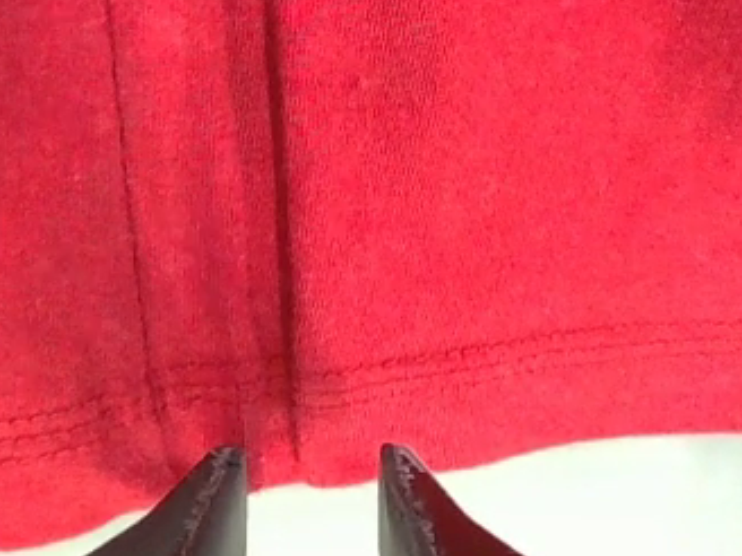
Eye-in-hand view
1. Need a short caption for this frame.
Gripper at the hem of red cloth
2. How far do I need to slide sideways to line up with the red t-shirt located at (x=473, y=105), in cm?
Right by 2.6 centimeters.
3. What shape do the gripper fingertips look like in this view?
They look like tapered wedges with their narrow ends pointing up into the frame.
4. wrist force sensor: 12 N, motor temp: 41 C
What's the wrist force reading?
The wrist force sensor reads 12 N.
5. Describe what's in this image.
A close-up of red fabric with vertical creases and a stitched hem lies on a white surface, with two dark gripper fingertips at the bottom edge.
